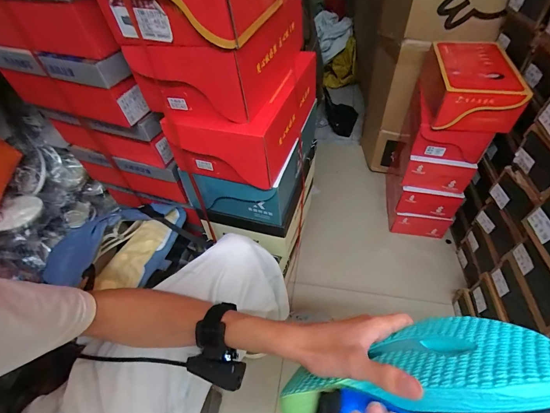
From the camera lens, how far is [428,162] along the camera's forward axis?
34.06 inches

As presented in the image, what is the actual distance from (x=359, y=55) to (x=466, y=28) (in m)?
0.850

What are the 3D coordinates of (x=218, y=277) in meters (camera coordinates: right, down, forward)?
(-0.084, 0.107, 0.427)

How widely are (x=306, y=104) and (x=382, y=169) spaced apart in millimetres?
800

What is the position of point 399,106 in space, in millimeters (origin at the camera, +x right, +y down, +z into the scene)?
(476, -383, 1089)

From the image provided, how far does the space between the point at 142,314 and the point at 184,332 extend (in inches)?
2.26

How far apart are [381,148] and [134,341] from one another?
45.01 inches

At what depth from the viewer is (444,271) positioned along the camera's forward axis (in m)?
1.060

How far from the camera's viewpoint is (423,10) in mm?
853

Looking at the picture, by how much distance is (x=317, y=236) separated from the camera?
1.059 meters

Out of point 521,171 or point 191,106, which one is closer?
point 191,106

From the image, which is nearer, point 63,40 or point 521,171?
point 63,40

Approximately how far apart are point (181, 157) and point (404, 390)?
45.8 cm

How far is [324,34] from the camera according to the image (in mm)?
1530

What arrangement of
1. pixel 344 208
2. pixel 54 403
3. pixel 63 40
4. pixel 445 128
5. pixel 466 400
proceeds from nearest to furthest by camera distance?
pixel 466 400, pixel 54 403, pixel 63 40, pixel 445 128, pixel 344 208

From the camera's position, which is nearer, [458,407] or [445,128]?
[458,407]

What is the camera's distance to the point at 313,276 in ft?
3.321

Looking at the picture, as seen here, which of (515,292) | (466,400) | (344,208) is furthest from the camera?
(344,208)

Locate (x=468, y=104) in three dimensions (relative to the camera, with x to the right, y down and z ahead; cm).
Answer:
(47.7, -25.1, 70.2)

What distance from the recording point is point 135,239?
63.4 centimetres

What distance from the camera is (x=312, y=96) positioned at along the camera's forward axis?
25.00 inches

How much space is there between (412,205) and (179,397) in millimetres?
884

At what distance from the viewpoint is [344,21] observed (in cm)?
155.3
